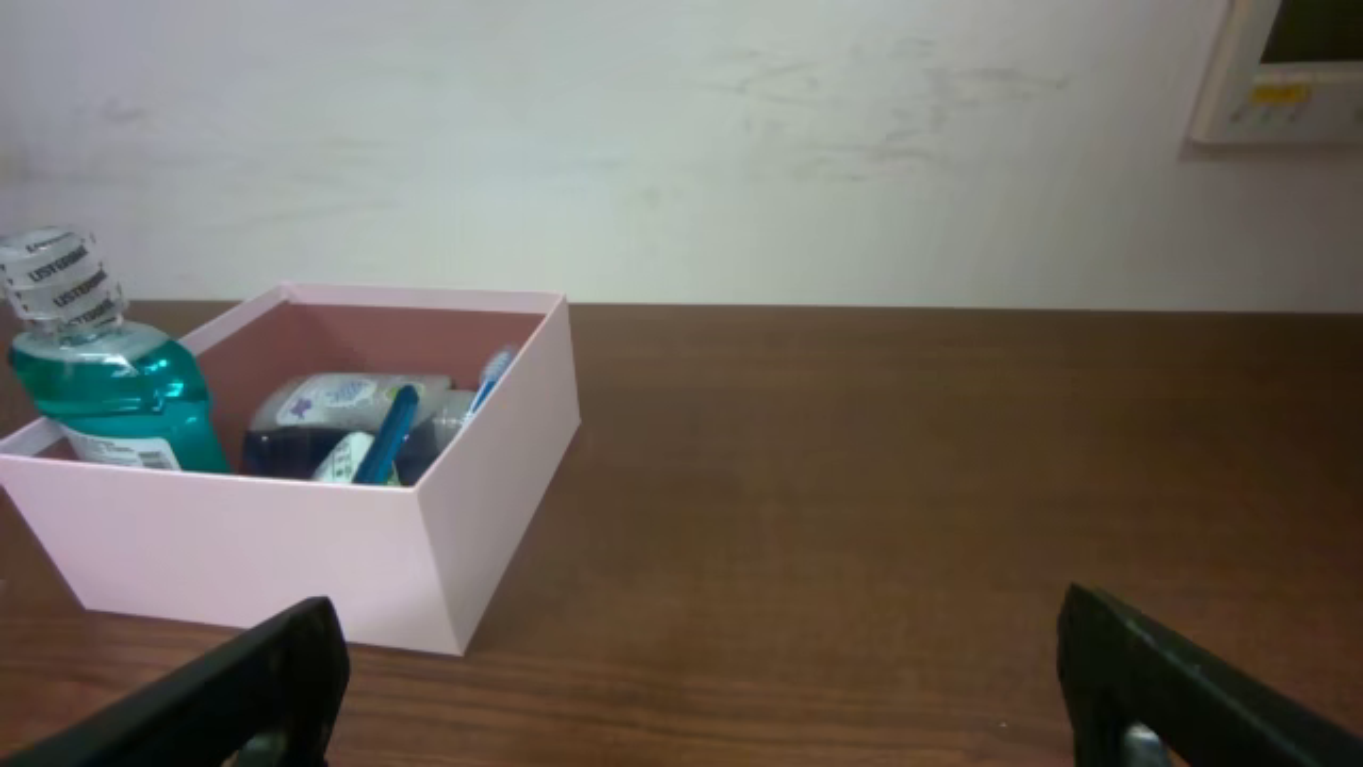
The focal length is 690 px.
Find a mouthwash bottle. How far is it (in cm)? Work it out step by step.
Position in the image: (111, 380)
Endpoints: (43, 415), (147, 327)
Span in pixels = sqrt((147 - 43)^2 + (415 - 327)^2) = 136 px
Actual span: about 5.3 cm
Depth = focal length * actual span / span in pixels = 690 * 5.3 / 136 = 26.9 cm
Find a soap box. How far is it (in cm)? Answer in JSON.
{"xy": [186, 546], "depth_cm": 28.5}
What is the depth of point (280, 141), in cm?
58.6
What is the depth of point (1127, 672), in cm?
7.9
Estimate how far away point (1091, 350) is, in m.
0.54
